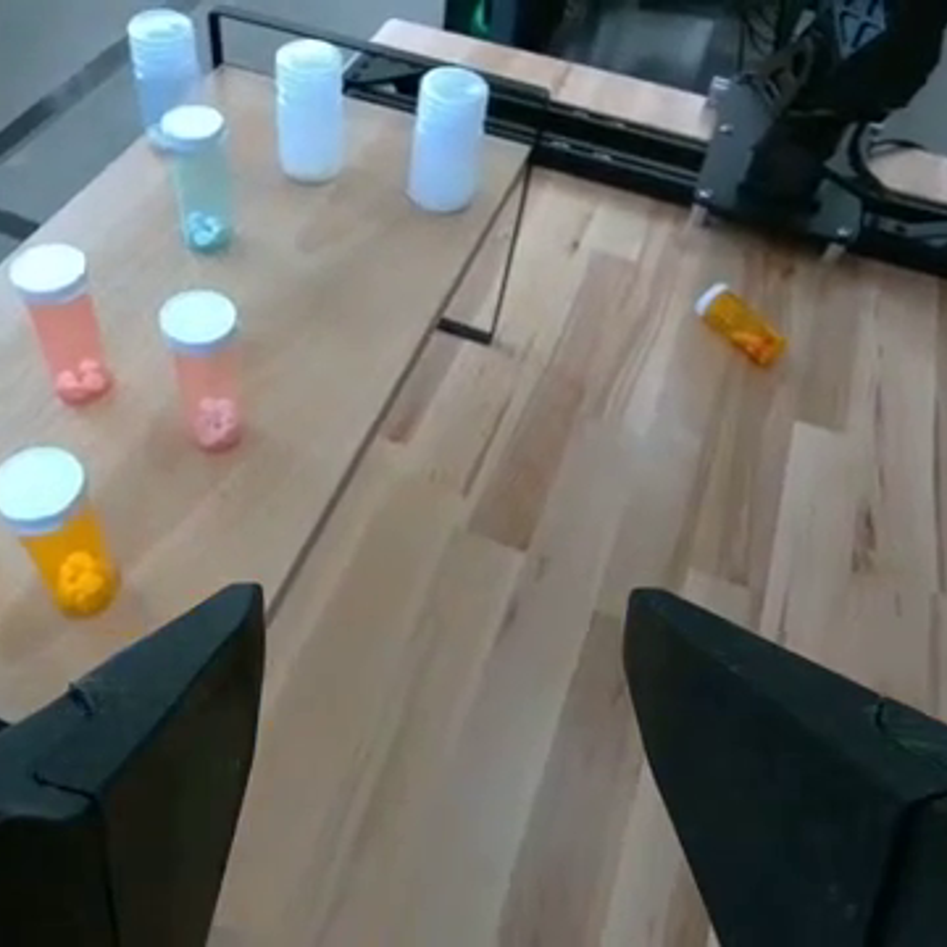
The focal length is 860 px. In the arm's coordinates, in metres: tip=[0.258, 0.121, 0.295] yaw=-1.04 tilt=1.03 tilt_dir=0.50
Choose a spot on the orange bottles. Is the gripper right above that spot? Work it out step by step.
Orange bottles: pixel (53, 535)
Spot straight below the gripper: below the picture
Gap right in the picture ≈ -0.104 m
Gap up in the picture ≈ 0.091 m
Picture right, in the arm's axes = (cos(yaw), sin(yaw)) = (cos(-1.04), sin(-1.04)) = (0.506, -0.862)
Picture up, in the arm's axes = (-sin(yaw), cos(yaw)) = (0.862, 0.506)
Move = gap right × picture right + gap up × picture up = -0.104 × (0.506, -0.862) + 0.091 × (0.862, 0.506) = (0.026, 0.136) m
Target = tip + move = (0.258, 0.121) + (0.026, 0.136) = (0.284, 0.257) m
Length of the move = √(0.026² + 0.136²) = 0.138 m
Lined up (within 0.02 m)? 0.138 ≥ 0.02, so no
